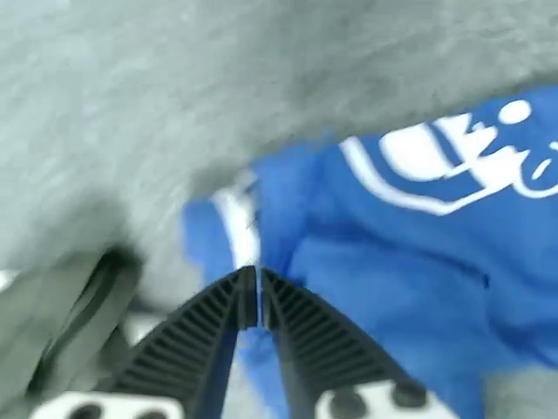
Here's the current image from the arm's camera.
**Question:** In this picture, how far from the camera is point (488, 235)?
**Answer:** about 8.3 inches

**Question:** depth from camera for point (28, 107)
**Answer:** about 8.7 inches

**Question:** How much is the distance from point (57, 236) to point (91, 351)?
**Answer:** about 3.2 inches

**Question:** Which has the larger depth value, point (369, 353) or point (57, 236)?
**Answer:** point (57, 236)

**Question:** Estimate how far point (28, 107) lies from point (369, 353) in the physical scene.
**Answer:** about 8.9 inches

